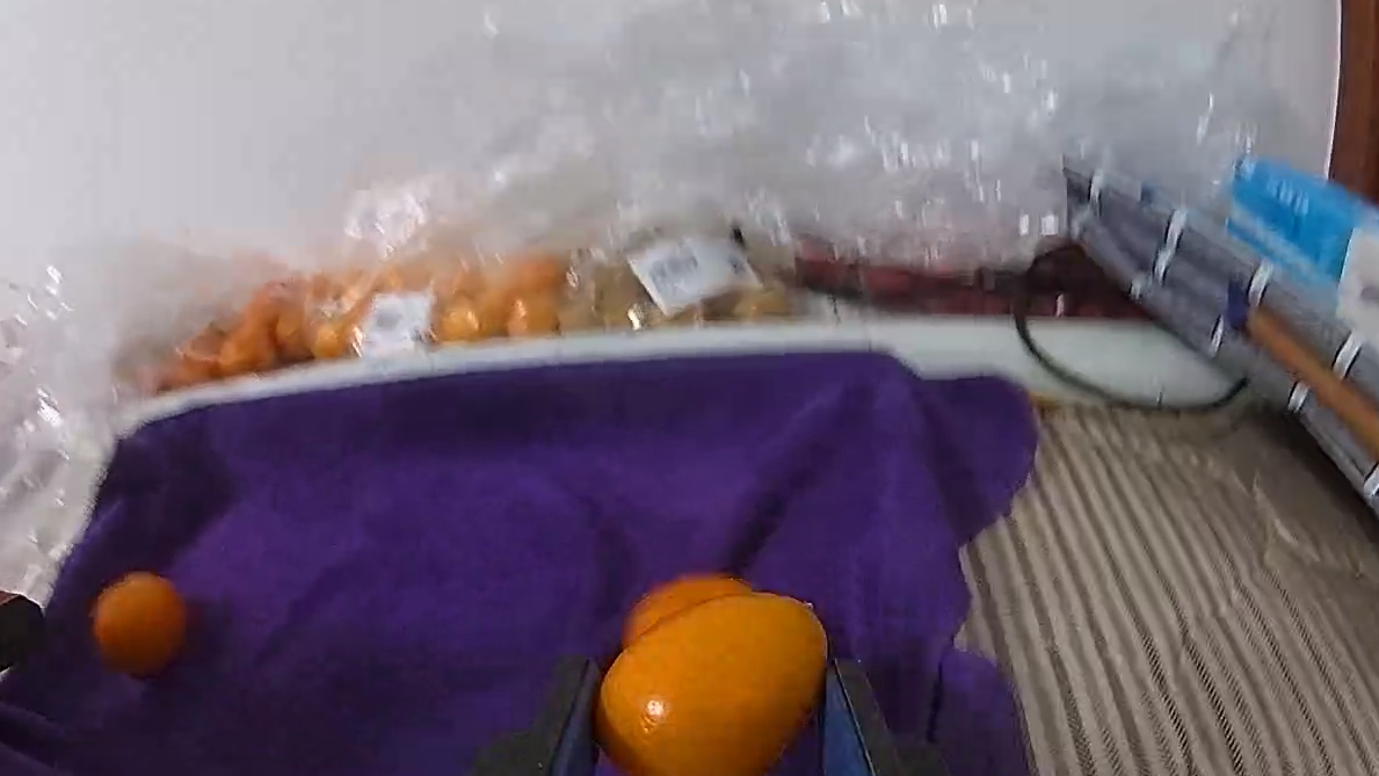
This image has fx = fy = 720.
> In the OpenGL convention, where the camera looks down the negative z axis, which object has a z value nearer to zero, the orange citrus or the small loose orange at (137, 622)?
The orange citrus.
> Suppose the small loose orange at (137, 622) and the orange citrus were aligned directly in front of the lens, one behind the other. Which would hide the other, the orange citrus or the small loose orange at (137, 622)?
The orange citrus.
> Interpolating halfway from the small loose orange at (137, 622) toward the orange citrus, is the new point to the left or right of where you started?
Right.
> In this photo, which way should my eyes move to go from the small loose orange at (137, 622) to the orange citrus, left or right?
Right.
